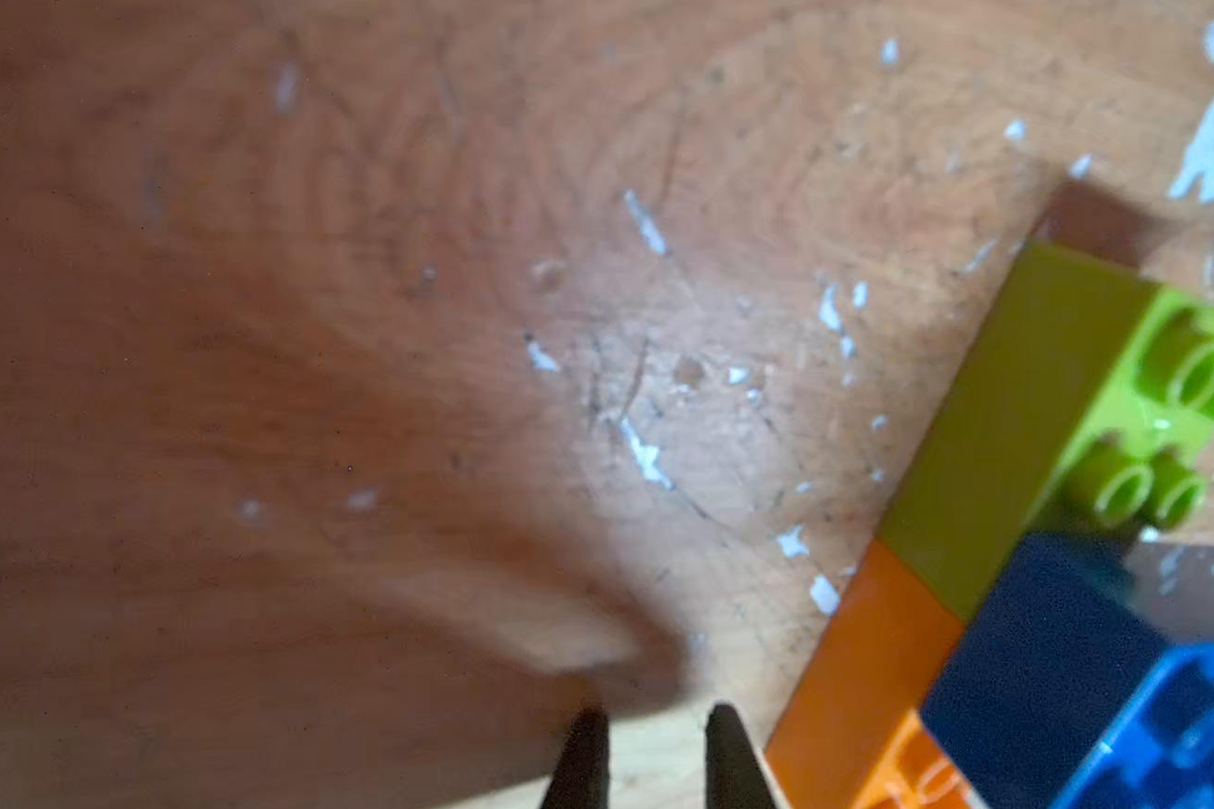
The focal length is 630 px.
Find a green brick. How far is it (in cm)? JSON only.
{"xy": [1107, 370], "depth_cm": 7.9}
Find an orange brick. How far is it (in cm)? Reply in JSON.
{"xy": [872, 785], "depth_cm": 10.5}
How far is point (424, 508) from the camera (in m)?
0.07
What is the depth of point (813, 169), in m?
0.07
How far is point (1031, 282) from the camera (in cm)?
8.7
